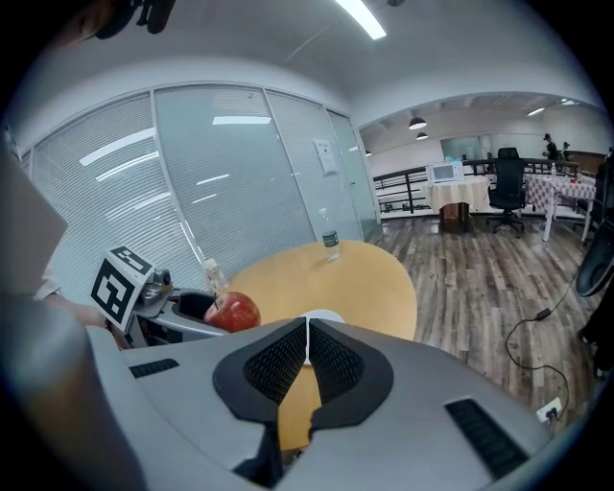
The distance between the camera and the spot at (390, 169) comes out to 3.70 m.
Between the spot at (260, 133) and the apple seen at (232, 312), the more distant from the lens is the spot at (260, 133).
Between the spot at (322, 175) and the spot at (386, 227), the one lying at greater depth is the spot at (386, 227).
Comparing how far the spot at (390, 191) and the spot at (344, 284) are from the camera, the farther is the spot at (390, 191).
